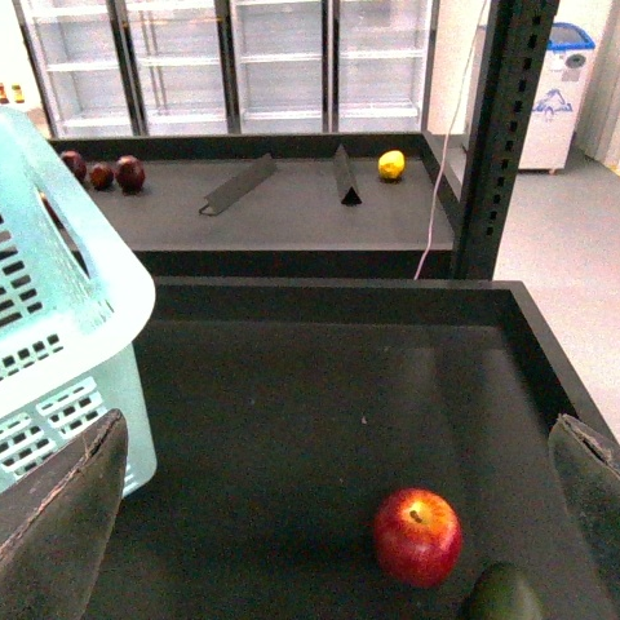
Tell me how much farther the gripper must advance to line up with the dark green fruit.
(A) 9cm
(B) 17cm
B
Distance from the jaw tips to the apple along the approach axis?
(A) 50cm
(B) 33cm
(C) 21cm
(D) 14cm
C
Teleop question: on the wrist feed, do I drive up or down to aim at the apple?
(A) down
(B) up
A
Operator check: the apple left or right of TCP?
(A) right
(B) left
A
